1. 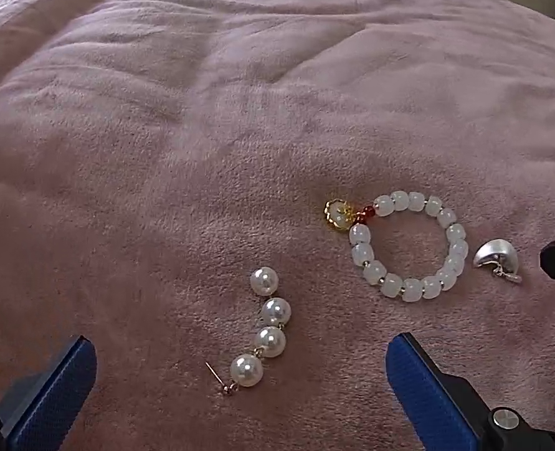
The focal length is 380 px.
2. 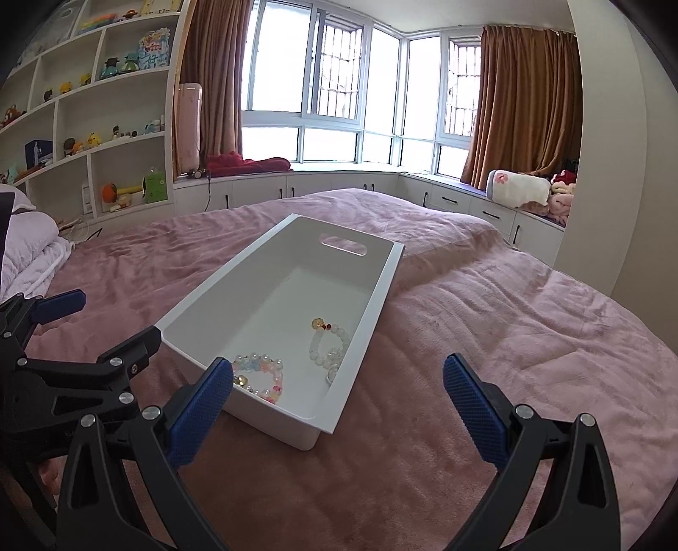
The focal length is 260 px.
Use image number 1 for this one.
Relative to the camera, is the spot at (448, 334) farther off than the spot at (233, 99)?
No
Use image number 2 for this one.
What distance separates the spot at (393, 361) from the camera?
Roughly 31.1 cm from the viewpoint.
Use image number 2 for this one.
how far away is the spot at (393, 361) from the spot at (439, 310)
Roughly 13.7 cm in a straight line.
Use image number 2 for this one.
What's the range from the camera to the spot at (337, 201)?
Roughly 101.1 cm from the viewpoint.
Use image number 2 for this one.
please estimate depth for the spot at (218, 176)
The depth is 134.0 cm.
